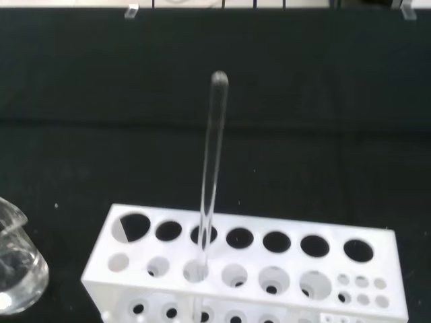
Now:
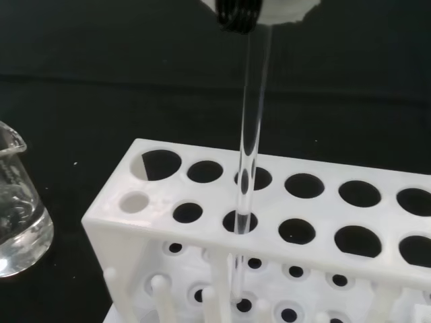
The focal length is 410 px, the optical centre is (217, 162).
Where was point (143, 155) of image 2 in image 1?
[120, 219]
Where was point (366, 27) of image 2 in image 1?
[295, 54]
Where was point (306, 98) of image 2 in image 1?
[246, 130]
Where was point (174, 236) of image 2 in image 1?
[150, 288]
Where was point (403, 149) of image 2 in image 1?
[321, 175]
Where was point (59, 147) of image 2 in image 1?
[40, 190]
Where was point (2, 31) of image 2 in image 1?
out of view
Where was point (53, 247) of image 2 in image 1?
[50, 284]
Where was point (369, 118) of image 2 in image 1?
[296, 147]
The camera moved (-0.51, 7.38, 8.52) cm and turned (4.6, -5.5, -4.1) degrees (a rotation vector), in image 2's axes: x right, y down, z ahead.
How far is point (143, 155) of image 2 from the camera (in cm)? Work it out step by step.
Match in image 1: (120, 219)
Lens distortion: small
With the camera's turn undone = (120, 219) rotated by (-4.6, 5.5, 4.1) degrees = (155, 246)
Disparity in y = 246 - 155 = 91 px
Pixels from centre = 246 - 162 = 84 px
Depth = (focal length * move down - pixels from centre * move ahead) / disparity = (410 * 7.38 - 84 * 8.52) / 91 = (3025.8 - 715.68) / 91 = 2310.12 / 91 = 25.4 cm
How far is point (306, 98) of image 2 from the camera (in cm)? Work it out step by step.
Match in image 1: (246, 130)
Lens distortion: small
With the camera's turn undone = (246, 130) rotated by (-4.6, 5.5, 4.1) degrees = (287, 166)
Disparity in y = 166 - 98 = 68 px
Pixels from centre = 166 - 162 = 4 px
Depth = (focal length * move down - pixels from centre * move ahead) / disparity = (410 * 7.38 - 4 * 8.52) / 68 = (3025.8 - 34.08) / 68 = 2991.72 / 68 = 44.0 cm
